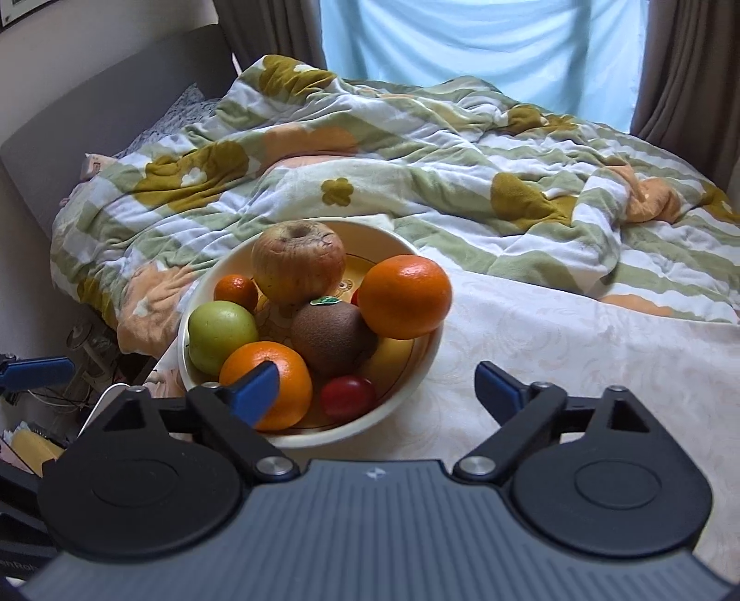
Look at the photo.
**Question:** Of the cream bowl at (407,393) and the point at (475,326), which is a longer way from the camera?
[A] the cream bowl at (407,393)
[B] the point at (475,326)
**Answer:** B

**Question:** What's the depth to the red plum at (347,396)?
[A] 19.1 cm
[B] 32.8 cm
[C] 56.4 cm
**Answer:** A

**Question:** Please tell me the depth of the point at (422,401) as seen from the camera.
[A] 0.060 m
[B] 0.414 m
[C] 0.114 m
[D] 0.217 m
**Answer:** D

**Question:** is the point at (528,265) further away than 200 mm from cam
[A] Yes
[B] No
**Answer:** A

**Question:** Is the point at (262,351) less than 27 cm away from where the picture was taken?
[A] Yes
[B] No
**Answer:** A

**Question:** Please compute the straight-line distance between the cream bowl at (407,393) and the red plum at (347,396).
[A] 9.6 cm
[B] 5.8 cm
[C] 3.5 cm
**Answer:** C

